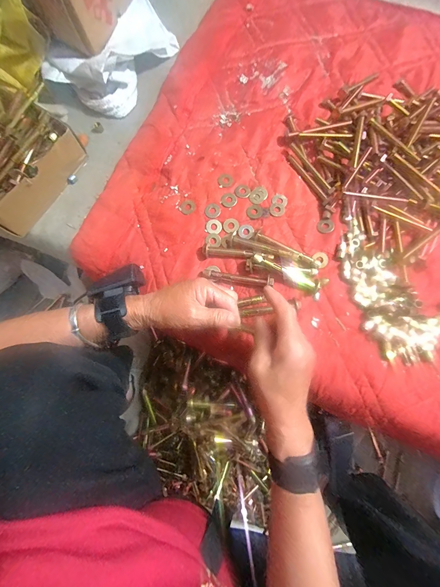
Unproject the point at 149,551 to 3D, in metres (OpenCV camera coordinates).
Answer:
(-0.066, 0.241, 0.235)

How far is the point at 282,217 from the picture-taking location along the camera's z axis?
39.8 centimetres

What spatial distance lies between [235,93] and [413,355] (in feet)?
1.67

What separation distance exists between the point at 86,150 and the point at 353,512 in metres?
0.78

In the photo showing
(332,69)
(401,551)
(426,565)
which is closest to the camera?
(426,565)

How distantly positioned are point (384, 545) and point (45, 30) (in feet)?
3.14

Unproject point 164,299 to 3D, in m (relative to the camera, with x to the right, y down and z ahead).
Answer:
(-0.064, 0.007, 0.289)

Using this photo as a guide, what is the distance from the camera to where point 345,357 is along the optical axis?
0.35 meters

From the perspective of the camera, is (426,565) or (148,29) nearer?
(426,565)

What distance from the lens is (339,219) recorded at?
39.1cm

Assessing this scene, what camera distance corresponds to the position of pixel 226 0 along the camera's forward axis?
1.607ft

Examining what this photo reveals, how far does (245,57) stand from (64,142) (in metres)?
0.36

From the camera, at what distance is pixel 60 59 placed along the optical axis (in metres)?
0.41

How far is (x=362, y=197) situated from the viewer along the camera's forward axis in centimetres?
38.8

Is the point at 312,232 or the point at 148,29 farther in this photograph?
the point at 148,29

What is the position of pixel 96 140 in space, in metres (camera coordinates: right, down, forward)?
(-0.217, -0.270, 0.442)

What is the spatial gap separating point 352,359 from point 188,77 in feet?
1.75

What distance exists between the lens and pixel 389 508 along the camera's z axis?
405 millimetres

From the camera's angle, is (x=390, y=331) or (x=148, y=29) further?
(x=148, y=29)

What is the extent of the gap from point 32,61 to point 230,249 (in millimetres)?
457

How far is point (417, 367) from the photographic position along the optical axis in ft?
1.11

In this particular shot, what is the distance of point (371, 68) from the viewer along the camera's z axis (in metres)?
0.47

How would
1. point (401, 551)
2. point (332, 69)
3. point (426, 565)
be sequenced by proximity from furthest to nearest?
point (332, 69) > point (401, 551) > point (426, 565)
